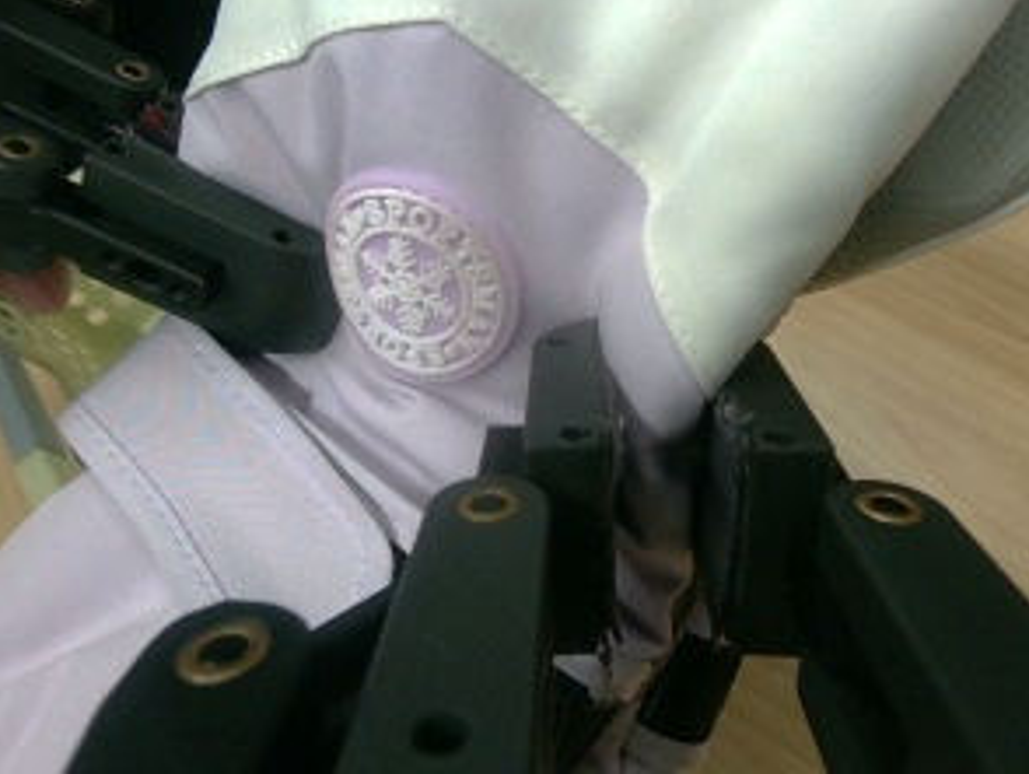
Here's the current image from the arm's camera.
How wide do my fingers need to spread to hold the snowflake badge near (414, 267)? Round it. 1 inch
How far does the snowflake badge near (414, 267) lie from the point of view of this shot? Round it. 4 inches
